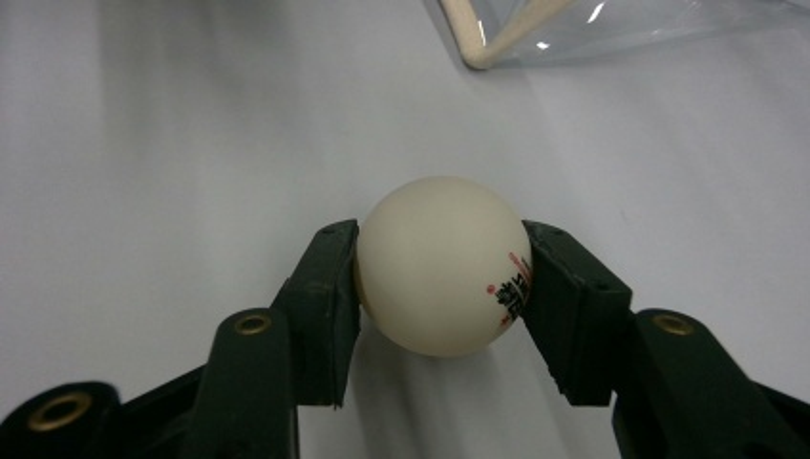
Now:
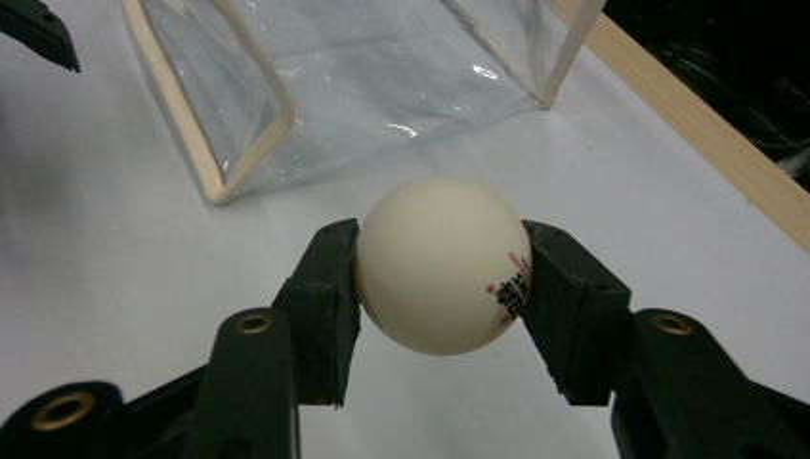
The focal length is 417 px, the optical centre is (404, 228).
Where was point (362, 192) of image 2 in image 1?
[660, 86]
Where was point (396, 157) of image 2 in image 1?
[703, 48]
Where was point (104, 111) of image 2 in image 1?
out of view
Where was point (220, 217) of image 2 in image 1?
[475, 86]
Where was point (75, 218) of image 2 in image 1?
[295, 58]
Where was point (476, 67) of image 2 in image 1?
out of view
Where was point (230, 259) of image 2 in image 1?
[492, 144]
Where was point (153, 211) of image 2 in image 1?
[390, 64]
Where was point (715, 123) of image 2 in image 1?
out of view
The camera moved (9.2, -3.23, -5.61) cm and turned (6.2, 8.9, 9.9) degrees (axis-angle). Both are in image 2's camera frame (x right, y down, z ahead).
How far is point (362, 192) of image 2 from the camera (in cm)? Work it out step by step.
Same point in image 1: (660, 86)
Lens distortion: small
With the camera's turn undone = (660, 86) rotated by (-6.2, -8.9, -9.9) degrees = (551, 111)
Shift in x = 551 − 362 = 189 px
Pixels from centre = 551 − 404 = 147 px
Depth = (focal length × move right − pixels from centre × move ahead) ÷ shift = (417 × 9.2 − 147 × (-5.61)) ÷ 189 = (3836.4 − (-824.67)) ÷ 189 = 4661.07 ÷ 189 = 24.7 cm
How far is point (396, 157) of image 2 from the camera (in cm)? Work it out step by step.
Same point in image 1: (703, 48)
Lens distortion: small
With the camera's turn undone = (703, 48) rotated by (-6.2, -8.9, -9.9) degrees = (578, 75)
Shift in x = 578 − 396 = 182 px
Pixels from centre = 578 − 404 = 174 px
Depth = (focal length × move right − pixels from centre × move ahead) ÷ shift = (417 × 9.2 − 174 × (-5.61)) ÷ 182 = (3836.4 − (-976.14)) ÷ 182 = 4812.54 ÷ 182 = 26.4 cm
